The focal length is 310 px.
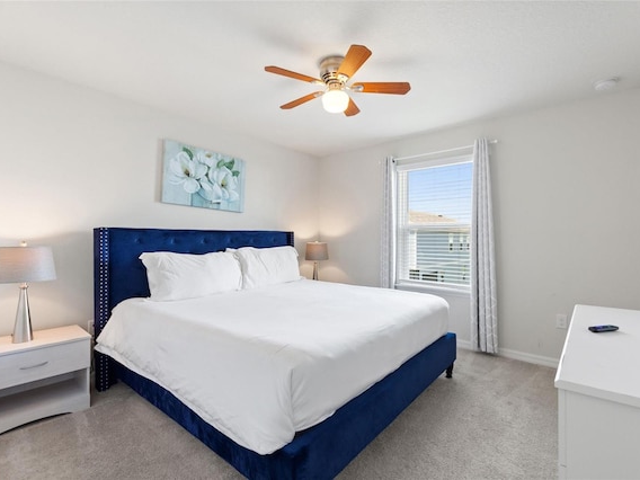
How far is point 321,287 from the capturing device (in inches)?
126

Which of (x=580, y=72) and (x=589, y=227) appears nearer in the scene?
(x=580, y=72)

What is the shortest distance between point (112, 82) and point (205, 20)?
1285mm

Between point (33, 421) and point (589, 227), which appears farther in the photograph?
point (589, 227)

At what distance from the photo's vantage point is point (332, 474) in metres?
1.39

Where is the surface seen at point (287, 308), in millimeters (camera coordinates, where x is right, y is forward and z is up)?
(-228, 2271, -492)

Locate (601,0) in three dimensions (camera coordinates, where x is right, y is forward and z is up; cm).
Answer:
(149, 161, 127)

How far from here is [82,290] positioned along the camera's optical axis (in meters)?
2.69

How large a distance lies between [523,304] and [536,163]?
1398 millimetres

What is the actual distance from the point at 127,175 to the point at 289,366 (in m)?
2.57

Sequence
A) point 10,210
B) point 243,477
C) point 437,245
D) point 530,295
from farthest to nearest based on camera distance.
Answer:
point 437,245
point 530,295
point 10,210
point 243,477

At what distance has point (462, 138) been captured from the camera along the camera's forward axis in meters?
3.46

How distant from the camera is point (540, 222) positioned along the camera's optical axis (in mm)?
2976

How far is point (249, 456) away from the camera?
143 centimetres

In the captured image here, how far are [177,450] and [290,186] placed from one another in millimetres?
3319

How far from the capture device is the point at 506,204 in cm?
318

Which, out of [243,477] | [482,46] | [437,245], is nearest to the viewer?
[243,477]

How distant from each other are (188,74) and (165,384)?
7.31ft

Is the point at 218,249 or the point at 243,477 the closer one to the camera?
the point at 243,477

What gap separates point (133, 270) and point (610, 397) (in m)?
3.10

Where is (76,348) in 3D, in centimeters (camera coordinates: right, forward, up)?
(-168, 221, -75)

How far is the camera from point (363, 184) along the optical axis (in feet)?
14.2

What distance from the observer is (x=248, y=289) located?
3092mm
